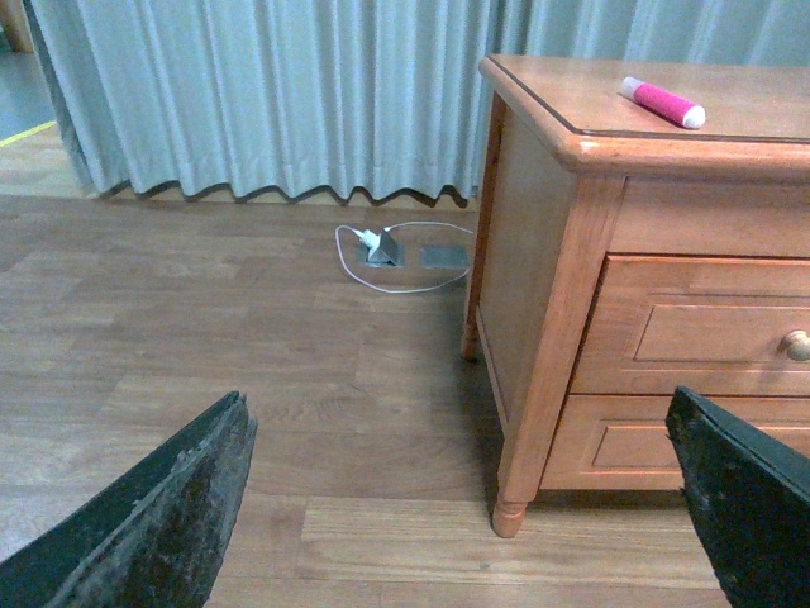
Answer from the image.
In what sideways direction, relative to this photo, does the drawer at (701, 323) have to be moved to line up with the gripper? Format: JSON
=> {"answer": "left"}
For moving the marker at (685, 113) to the drawer at (701, 323), state the direction in the image: up or down. Format: JSON
=> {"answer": "down"}
Would moving right or moving left take the gripper toward the marker at (685, 113)? Format: JSON
=> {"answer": "right"}
